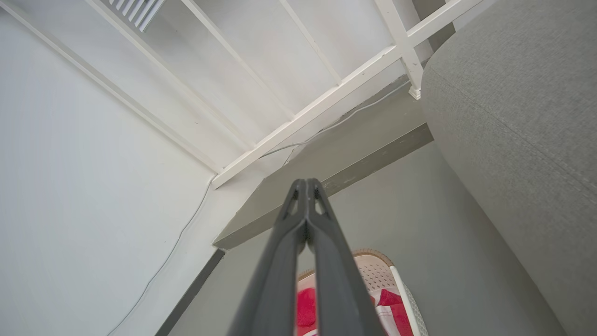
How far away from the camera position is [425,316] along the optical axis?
15.74 inches

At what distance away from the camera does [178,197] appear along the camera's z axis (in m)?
0.866

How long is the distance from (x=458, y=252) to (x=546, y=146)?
334 mm

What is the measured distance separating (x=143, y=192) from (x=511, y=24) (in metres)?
1.004

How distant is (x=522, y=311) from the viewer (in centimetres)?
32.4

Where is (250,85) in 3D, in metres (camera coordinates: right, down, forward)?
(-0.199, -0.324, 0.915)

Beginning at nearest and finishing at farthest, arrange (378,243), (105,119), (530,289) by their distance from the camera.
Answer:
(530,289) < (378,243) < (105,119)

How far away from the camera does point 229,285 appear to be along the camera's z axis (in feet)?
2.724

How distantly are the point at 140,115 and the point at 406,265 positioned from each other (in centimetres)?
89.1

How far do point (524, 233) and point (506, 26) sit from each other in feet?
0.773

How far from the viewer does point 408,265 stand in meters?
0.476

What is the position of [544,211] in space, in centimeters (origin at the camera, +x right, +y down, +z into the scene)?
(19.9, 3.7, 17.6)

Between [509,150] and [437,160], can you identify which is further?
[437,160]

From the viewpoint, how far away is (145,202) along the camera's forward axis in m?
0.802

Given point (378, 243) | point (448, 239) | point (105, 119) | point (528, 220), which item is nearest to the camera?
point (528, 220)

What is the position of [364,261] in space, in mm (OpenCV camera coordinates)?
(120, 178, 421)

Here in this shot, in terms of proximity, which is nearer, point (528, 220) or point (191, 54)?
point (528, 220)

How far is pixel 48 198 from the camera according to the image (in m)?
0.642

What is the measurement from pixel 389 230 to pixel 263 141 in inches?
19.99

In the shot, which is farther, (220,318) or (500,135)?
(220,318)

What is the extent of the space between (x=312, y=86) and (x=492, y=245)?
0.771 meters

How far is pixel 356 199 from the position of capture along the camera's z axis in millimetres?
695

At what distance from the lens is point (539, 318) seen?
1.004 feet
